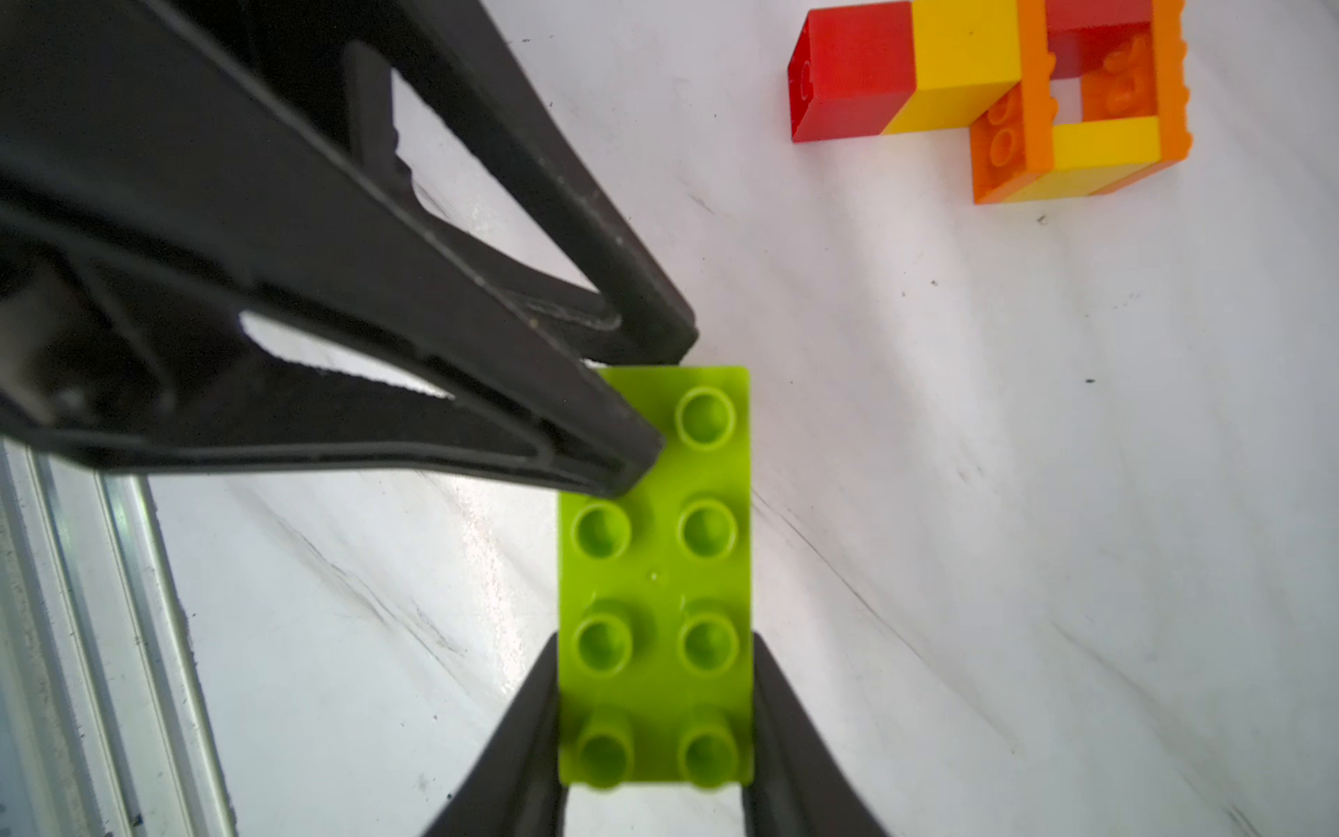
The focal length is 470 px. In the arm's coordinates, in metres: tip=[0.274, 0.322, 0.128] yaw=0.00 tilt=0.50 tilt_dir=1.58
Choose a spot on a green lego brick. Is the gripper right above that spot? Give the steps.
Green lego brick: at (651, 572)
Where the gripper would land: (656, 668)
Error right in the picture ≈ -0.001 m
Error up in the picture ≈ 0.024 m
Picture right, in the arm's axes = (cos(yaw), sin(yaw)) = (cos(0.00), sin(0.00)) = (1.000, 0.000)
Picture up, in the arm's axes = (-sin(yaw), cos(yaw)) = (0.000, 1.000)
Move = error right * picture right + error up * picture up = -0.001 * (1.000, 0.000) + 0.024 * (0.000, 1.000) = (-0.001, 0.024) m
New position = tip + move = (0.274, 0.322) + (-0.001, 0.024) = (0.273, 0.346) m
Length of the move = sqrt((-0.001)^2 + 0.024^2) = 0.024 m
Lined up (within 0.02 m)? 0.024 >= 0.02, so no
